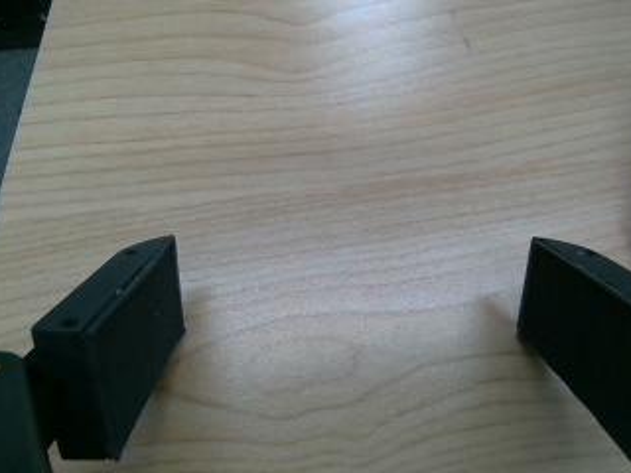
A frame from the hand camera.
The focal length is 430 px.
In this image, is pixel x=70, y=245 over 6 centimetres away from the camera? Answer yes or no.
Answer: Yes
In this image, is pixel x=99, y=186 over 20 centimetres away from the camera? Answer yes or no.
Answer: No
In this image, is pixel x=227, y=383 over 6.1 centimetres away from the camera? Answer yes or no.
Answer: Yes
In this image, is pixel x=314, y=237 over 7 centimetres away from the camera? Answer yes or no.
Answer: Yes
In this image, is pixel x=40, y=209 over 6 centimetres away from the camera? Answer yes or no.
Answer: Yes
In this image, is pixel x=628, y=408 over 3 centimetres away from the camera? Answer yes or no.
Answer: Yes
